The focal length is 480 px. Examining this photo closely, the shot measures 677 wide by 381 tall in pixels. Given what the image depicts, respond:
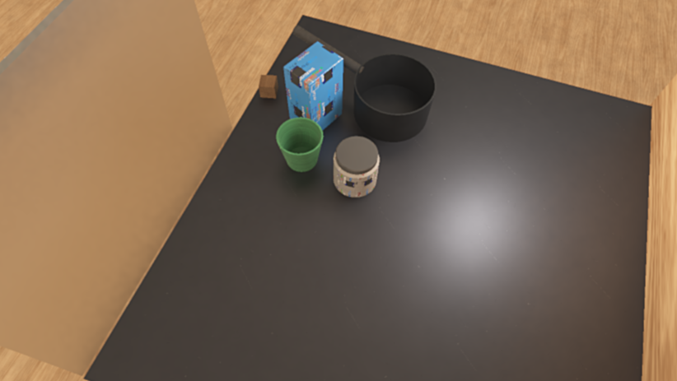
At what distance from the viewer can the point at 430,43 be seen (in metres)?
2.085

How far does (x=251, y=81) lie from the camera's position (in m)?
1.965

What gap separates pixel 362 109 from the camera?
97.8 centimetres

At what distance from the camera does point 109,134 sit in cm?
117.3

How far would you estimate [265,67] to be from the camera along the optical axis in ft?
6.577

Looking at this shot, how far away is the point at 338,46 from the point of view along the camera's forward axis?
3.837ft

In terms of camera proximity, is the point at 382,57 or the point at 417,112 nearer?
the point at 417,112

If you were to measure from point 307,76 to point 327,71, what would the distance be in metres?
0.040

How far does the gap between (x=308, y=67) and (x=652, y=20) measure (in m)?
2.036

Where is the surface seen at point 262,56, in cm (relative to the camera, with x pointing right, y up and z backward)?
(-32.5, 57.3, -203.6)

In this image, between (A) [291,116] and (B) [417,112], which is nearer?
(B) [417,112]

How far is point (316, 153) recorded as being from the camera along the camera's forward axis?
0.940m

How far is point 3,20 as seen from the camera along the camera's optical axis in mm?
2129

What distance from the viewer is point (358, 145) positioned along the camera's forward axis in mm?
901

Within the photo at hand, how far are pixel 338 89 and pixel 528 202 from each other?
0.446 meters

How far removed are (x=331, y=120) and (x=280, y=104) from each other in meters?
0.127

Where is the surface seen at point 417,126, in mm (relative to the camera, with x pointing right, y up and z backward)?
(167, 136, -1003)

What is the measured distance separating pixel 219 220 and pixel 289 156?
0.603ft

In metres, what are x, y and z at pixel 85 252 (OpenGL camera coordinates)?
(-0.645, -0.157, -1.226)

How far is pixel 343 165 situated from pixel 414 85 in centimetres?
31.9
